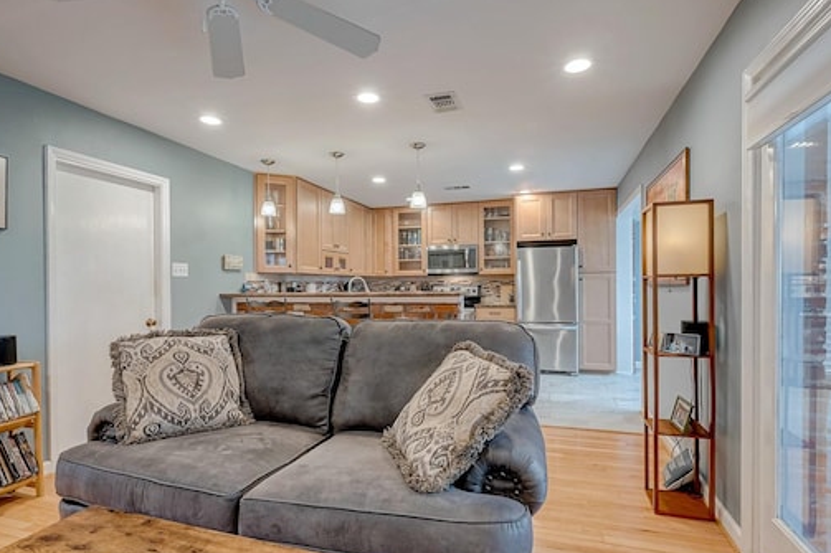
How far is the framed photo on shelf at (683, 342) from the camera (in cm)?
232.0
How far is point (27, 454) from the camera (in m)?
2.602
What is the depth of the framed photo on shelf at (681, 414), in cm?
236.7
